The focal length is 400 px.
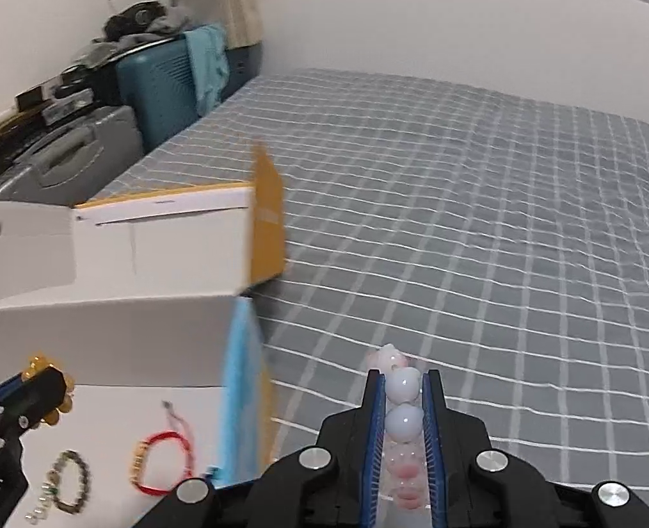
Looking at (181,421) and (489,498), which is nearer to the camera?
(489,498)

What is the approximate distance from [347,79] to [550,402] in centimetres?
102.4

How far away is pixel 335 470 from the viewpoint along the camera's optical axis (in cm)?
7.2

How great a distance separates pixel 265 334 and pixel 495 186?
493mm

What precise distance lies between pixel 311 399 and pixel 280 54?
3.897 ft

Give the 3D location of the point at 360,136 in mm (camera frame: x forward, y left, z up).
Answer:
(866, -74, 291)

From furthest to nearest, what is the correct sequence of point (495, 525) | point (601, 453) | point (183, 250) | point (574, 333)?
point (183, 250)
point (574, 333)
point (601, 453)
point (495, 525)

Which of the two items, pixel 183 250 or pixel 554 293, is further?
pixel 183 250

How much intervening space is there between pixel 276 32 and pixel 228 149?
1.884 feet

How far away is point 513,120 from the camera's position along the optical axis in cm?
84.8

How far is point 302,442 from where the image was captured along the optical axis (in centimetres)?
31.7

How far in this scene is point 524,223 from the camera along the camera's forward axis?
566 millimetres

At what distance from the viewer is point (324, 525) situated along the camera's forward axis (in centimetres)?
6.0

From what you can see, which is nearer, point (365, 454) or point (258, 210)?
point (365, 454)

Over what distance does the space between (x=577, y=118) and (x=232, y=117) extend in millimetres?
915

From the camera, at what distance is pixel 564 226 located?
553mm

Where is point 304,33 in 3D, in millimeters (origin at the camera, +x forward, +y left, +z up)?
(1113, 96, 731)

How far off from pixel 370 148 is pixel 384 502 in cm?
69.9

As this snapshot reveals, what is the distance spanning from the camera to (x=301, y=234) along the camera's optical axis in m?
0.58

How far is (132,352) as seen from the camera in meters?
0.34

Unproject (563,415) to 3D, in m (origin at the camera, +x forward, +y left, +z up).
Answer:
(0.302, -0.220, -0.144)

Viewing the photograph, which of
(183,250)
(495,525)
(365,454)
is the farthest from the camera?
(183,250)

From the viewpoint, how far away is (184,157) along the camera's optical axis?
0.86 meters
